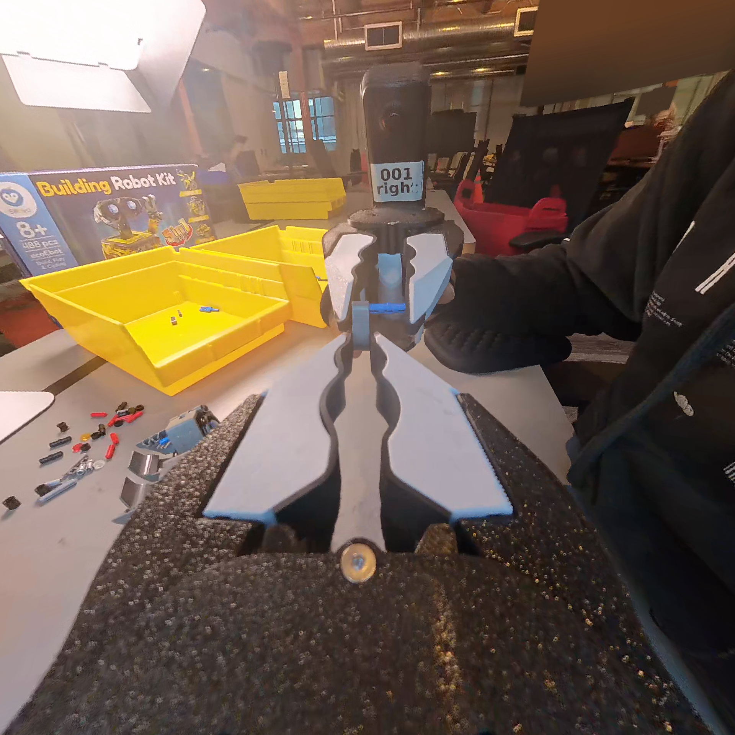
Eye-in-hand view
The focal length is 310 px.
Q: What's the z-distance of pixel (677, 575) from the camera?
A: 15.9 centimeters
Q: Quick one: depth of pixel (365, 373)?
A: 38.7 centimeters
Q: Give the depth of pixel (9, 704) relative to the camera.
A: 15.8 centimeters
Q: distance pixel (9, 704) and pixel (7, 444)
A: 25.3 centimeters
Q: What is the true 3D distance from pixel (263, 116) to pixel (677, 575)?
A: 550.0 centimeters
Q: Seen from the camera, which is farther off, pixel (263, 116) or pixel (79, 467)?
A: pixel (263, 116)
Q: Could you estimate how far pixel (7, 444) is from the camera?
A: 31.0 centimeters
Q: Distance, pixel (79, 467) to pixel (200, 232)?
A: 53.7 centimeters
